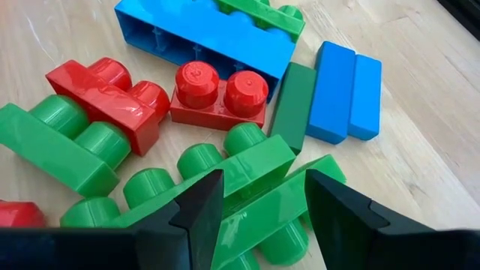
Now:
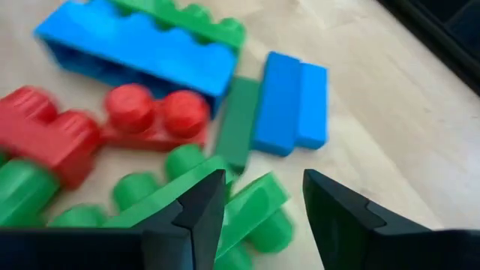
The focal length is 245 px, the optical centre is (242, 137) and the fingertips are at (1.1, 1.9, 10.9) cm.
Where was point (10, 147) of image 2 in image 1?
[93, 110]
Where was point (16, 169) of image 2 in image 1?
[98, 131]
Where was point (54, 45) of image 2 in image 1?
[127, 18]
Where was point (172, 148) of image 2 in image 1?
[233, 126]
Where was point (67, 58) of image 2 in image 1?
[135, 35]
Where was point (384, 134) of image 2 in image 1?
[436, 131]
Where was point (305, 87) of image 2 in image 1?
[359, 78]
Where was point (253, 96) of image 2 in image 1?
[311, 82]
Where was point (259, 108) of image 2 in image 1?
[314, 95]
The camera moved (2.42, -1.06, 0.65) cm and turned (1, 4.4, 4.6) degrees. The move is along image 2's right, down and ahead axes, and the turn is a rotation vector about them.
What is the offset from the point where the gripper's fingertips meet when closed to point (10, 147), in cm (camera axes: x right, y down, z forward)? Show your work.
Same point in image 1: (93, 110)
Lens distortion: small
Without the rotation = (93, 110) rotated by (-1, -4.4, -4.6) degrees = (65, 126)
Disparity in x = 65 - 10 = 55 px
Pixels from centre = 65 - 242 = -177 px
Depth = (focal length × move right - pixels from centre × move ahead) / disparity = (245 × 2.42 - (-177) × 0.65) / 55 = (592.9 - (-115.05)) / 55 = 707.95 / 55 = 12.9 cm
Right of the camera ≈ -12.4 cm
Down from the camera ≈ 0.6 cm
Offset = (right, down, depth) - fingertips = (-12.4, 0.6, 12.9) - (1.1, 1.9, 10.9) = (-13.5, -1.3, 2.0) cm
If I closed now, would that point be between the fingertips? no
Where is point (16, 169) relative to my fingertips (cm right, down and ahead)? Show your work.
Same point in image 1: (98, 131)
Lens distortion: small
Without the rotation = (98, 131) rotated by (-1, -4.4, -4.6) degrees = (72, 148)
Disparity in x = 72 - 16 = 56 px
Pixels from centre = 72 - 242 = -170 px
Depth = (focal length × move right - pixels from centre × move ahead) / disparity = (245 × 2.42 - (-170) × 0.65) / 56 = (592.9 - (-110.5)) / 56 = 703.4 / 56 = 12.6 cm
Right of the camera ≈ -11.8 cm
Down from the camera ≈ 1.7 cm
Offset = (right, down, depth) - fingertips = (-11.8, 1.7, 12.6) - (1.1, 1.9, 10.9) = (-12.9, -0.2, 1.7) cm
If I closed now, would that point be between the fingertips? no
